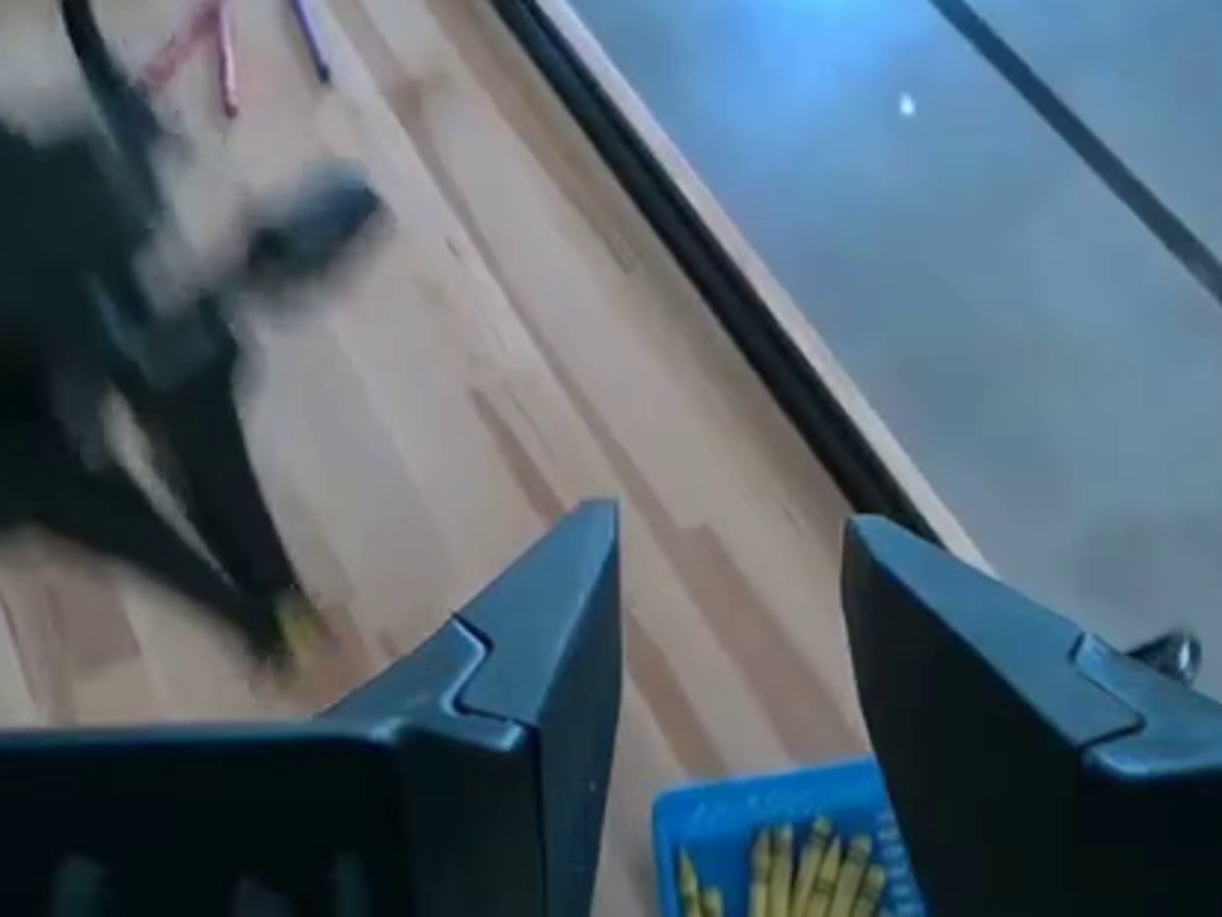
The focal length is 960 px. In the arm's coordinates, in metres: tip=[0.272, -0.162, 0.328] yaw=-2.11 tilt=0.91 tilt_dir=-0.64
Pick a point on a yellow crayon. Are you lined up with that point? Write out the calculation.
Yellow crayon: at (864, 841)
Where the gripper would land if lowered straight down: (589, 847)
Offset right in the image ≈ 0.115 m
Offset up in the image ≈ 0.003 m
Image right, in the arm's axes = (cos(yaw), sin(yaw)) = (cos(-2.11), sin(-2.11)) = (-0.513, -0.858)
Image up, in the arm's axes = (-sin(yaw), cos(yaw)) = (0.858, -0.513)
Move = offset right × image right + offset up × image up = 0.115 × (-0.513, -0.858) + 0.003 × (0.858, -0.513) = (-0.056, -0.100) m
New position = tip + move = (0.272, -0.162) + (-0.056, -0.100) = (0.216, -0.262) m
Distance to move = √((-0.056)² + (-0.100)²) = 0.115 m
Lined up (within 0.02 m)? 0.115 ≥ 0.02, so no
